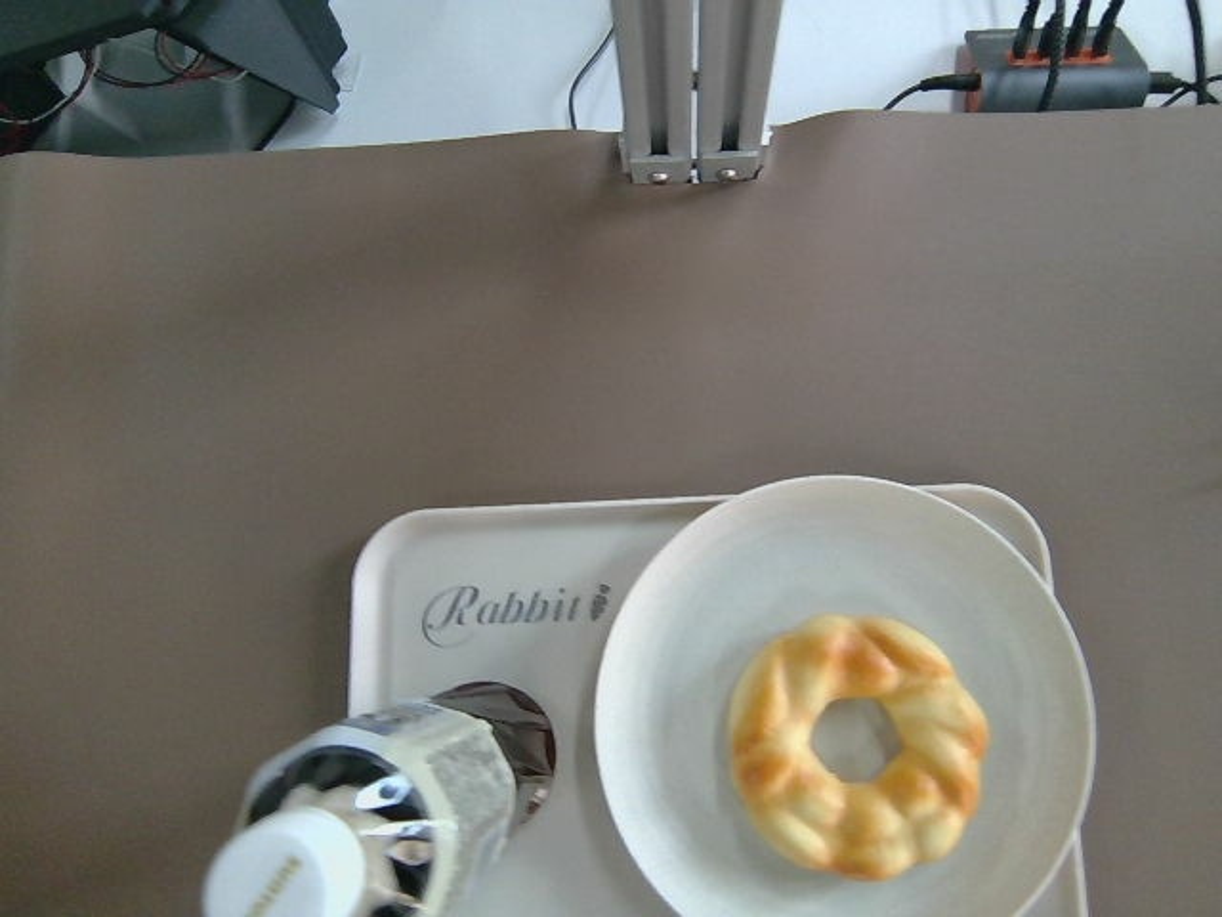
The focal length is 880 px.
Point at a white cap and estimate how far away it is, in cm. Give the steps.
Pixel: (294, 864)
Edges: (214, 861), (363, 861)
Size in the image = 363 − 214 = 149 px
Real size ≈ 3.5 cm
Distance = focal length × real size / size in the image = 880 × 3.5 / 149 = 20.7 cm
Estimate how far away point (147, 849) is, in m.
0.402
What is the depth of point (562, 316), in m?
0.429
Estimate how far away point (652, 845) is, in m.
0.365
